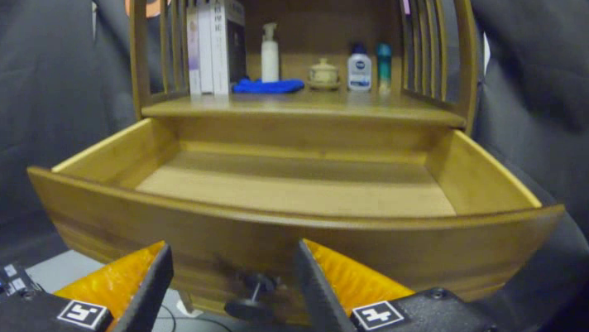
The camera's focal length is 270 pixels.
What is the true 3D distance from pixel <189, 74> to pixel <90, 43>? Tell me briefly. Pixel <189, 74> and pixel <90, 43> sit about 76.1 cm from each other.
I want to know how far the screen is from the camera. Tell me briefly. I don't see any screen in this image.
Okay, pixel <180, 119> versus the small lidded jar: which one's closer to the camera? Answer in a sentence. In this photo, of pixel <180, 119> and the small lidded jar, the one closer to the camera is pixel <180, 119>.
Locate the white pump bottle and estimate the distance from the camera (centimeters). <270, 53>, 60.3 cm
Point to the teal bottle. <384, 64>
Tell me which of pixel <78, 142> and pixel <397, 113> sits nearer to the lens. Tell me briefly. Depth-wise, of pixel <78, 142> and pixel <397, 113>, the nearer is pixel <397, 113>.
